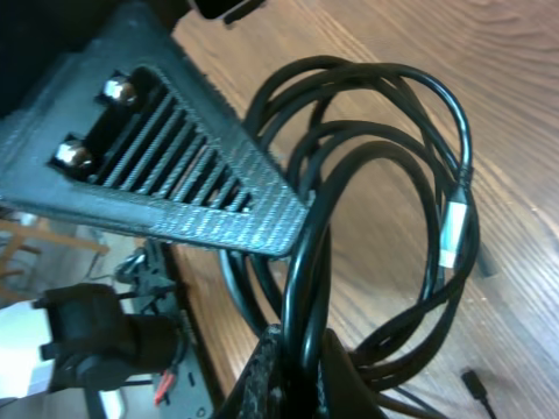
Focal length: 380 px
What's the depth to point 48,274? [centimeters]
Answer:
about 229.4 cm
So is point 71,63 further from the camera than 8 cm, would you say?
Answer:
yes
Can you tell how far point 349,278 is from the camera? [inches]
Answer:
about 15.0 in
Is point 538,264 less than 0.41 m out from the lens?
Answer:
yes
